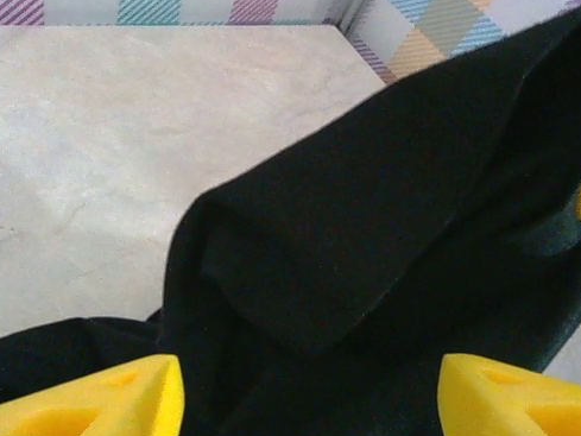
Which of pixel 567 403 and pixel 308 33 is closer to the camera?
pixel 567 403

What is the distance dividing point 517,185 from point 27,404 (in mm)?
102

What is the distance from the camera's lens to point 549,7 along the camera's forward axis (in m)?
0.61

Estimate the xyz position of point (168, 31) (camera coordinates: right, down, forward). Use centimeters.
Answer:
(-16.3, -24.9, 61.7)

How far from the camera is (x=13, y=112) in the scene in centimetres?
44.9

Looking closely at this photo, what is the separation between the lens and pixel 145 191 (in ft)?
1.49

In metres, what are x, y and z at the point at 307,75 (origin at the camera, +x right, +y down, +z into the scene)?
(0.025, -0.212, 0.687)

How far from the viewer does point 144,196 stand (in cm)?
45.1

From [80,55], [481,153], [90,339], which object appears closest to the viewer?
[481,153]

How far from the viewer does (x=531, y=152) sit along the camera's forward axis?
103mm

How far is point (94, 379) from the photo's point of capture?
8.0 centimetres

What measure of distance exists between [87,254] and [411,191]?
0.35 meters

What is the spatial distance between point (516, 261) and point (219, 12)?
67.1 cm

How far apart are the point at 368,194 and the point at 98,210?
1.206 feet

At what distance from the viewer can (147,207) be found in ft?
1.46

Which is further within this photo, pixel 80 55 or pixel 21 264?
pixel 80 55

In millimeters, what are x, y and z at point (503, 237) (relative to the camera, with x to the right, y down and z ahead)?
(49, 4, 105)

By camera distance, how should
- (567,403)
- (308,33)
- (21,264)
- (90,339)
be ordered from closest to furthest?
1. (567,403)
2. (90,339)
3. (21,264)
4. (308,33)

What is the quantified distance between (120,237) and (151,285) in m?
0.05

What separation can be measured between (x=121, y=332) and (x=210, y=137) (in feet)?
0.90

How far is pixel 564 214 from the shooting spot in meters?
0.10

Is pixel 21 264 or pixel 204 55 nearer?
pixel 21 264

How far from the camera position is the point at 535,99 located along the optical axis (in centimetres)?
10.1
